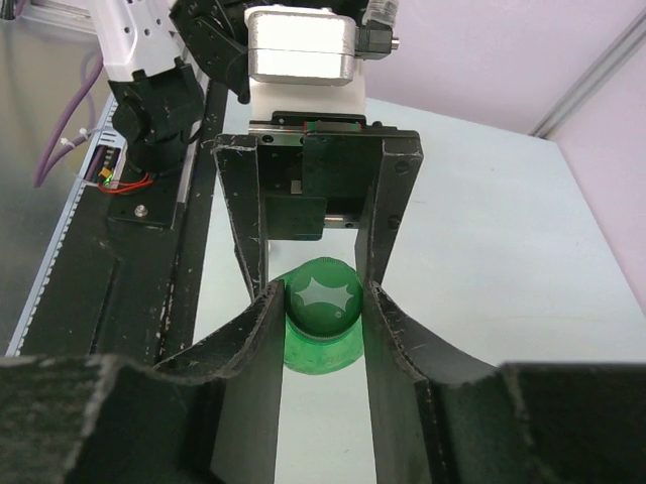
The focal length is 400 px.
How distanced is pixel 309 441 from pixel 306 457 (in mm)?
15

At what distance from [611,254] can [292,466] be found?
66.7 centimetres

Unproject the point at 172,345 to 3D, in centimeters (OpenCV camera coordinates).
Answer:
(-16.2, 10.6, 41.0)

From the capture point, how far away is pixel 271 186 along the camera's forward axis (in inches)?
9.35

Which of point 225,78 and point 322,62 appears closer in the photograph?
point 322,62

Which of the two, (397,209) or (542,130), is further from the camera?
(542,130)

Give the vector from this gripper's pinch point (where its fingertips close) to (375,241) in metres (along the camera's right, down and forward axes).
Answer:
(0.029, -0.018, 0.074)

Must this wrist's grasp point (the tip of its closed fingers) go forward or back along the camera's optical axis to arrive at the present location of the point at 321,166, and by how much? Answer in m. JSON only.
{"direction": "forward", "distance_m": 0.070}

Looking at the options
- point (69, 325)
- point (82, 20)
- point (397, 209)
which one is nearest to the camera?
point (397, 209)

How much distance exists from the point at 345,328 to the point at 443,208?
53.7cm

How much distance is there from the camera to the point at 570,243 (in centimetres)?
68.9

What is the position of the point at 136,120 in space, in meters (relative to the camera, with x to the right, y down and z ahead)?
(-0.197, -0.128, 0.405)

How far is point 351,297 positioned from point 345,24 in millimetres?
104

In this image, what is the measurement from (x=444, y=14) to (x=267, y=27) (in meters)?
0.658

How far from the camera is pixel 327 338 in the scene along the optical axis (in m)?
0.148

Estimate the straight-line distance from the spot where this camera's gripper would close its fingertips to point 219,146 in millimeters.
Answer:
90

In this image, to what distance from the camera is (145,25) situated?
37.4 cm

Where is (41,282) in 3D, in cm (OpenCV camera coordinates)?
(-29.3, 3.9, 40.0)

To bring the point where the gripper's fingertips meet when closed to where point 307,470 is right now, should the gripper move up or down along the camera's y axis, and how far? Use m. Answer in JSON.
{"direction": "down", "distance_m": 0.203}

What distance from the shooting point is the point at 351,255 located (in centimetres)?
53.5

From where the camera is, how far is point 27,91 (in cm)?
53.0

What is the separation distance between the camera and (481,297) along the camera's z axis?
0.563 metres

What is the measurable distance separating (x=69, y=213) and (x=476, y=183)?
0.625m

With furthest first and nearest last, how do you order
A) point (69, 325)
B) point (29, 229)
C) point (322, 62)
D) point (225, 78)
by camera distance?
point (29, 229), point (69, 325), point (225, 78), point (322, 62)

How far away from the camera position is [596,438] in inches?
1.20

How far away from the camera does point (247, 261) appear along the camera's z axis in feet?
0.721
